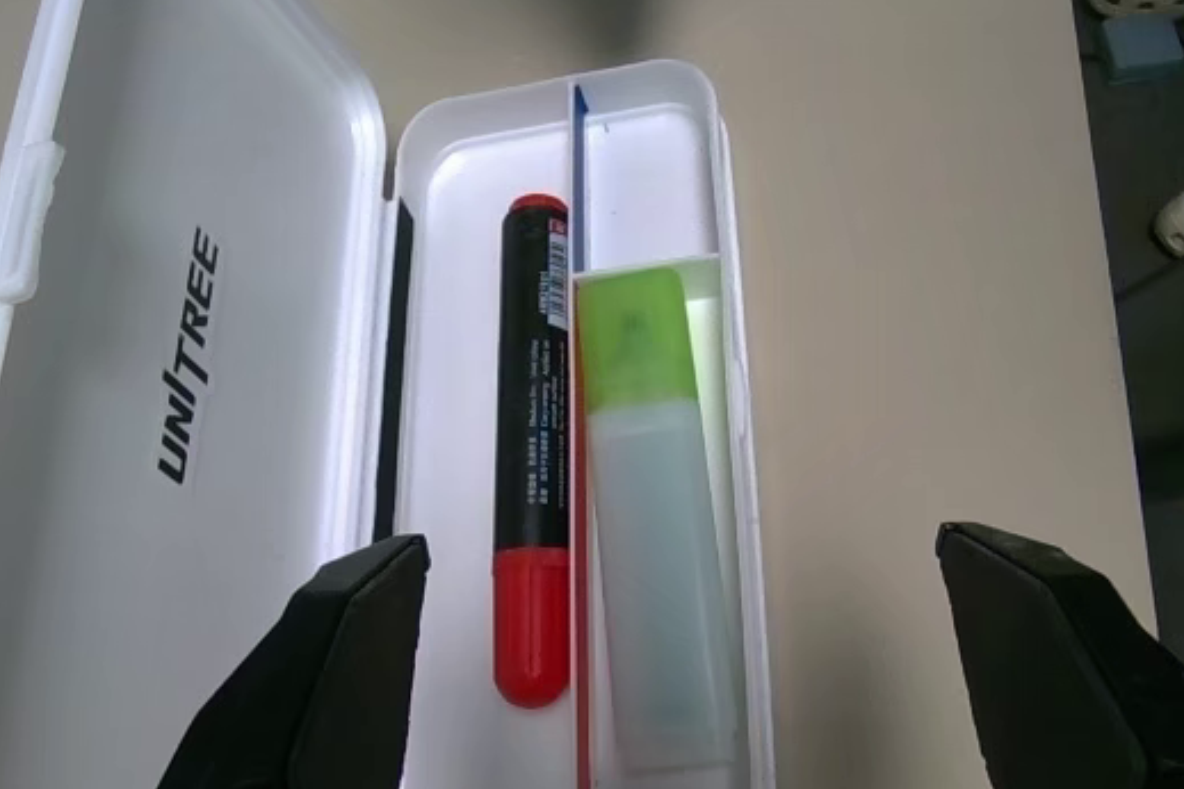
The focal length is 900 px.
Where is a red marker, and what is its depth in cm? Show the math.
Pixel: (534, 457)
Opposite edges: (496, 451), (569, 451)
Apparent size = 569 - 496 = 73 px
Actual size ~ 1.6 cm
Distance from the camera = focal length * actual size / apparent size = 900 * 1.6 / 73 = 19.7 cm
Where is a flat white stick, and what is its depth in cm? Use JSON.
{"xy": [660, 573], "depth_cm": 19.3}
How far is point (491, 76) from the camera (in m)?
0.258
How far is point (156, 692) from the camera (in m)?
0.152
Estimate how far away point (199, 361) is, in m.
0.173
